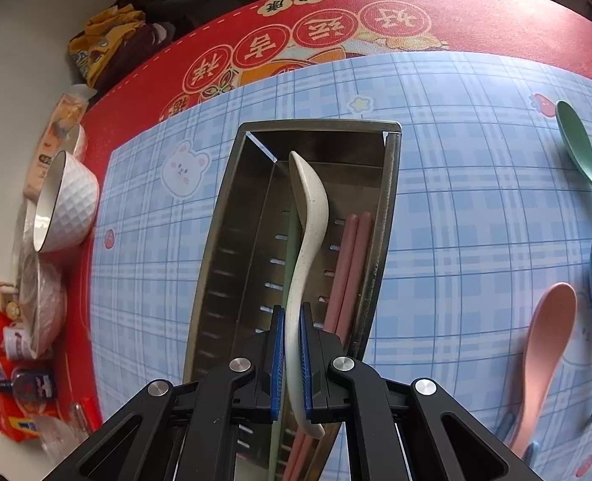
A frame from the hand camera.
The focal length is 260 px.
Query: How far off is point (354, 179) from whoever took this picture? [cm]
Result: 15.9 cm
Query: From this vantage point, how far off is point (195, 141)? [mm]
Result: 224 mm
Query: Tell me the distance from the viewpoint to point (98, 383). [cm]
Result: 23.2 cm
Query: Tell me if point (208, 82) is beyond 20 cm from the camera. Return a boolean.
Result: true
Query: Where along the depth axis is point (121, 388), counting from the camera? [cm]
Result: 21.1 cm
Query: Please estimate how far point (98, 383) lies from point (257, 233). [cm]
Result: 30.9 cm
